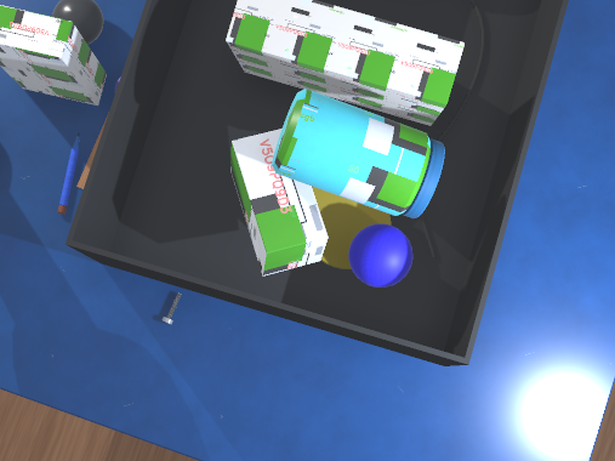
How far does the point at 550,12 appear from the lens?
3.484 feet

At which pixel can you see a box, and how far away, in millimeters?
(342, 53), 973 millimeters

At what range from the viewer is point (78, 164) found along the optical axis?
3.749ft

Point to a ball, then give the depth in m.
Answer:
(81,16), 1.111 m

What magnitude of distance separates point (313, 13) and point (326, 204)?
0.209 metres

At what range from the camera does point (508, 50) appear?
1.159 metres

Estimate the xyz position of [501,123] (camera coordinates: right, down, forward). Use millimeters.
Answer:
(222, -123, 1147)

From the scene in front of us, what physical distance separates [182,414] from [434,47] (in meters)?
0.478

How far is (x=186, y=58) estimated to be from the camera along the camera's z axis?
3.797 feet

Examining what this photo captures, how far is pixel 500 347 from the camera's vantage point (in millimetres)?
1113

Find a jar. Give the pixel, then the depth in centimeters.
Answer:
[358,155], 92.9 centimeters

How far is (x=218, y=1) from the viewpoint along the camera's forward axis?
3.829ft

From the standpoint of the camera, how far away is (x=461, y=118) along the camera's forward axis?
114.7 centimetres

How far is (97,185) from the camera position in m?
0.992

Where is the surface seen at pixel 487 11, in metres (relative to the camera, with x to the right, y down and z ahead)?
(0.208, -0.254, 1.165)

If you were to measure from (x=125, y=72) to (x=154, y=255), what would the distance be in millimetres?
232
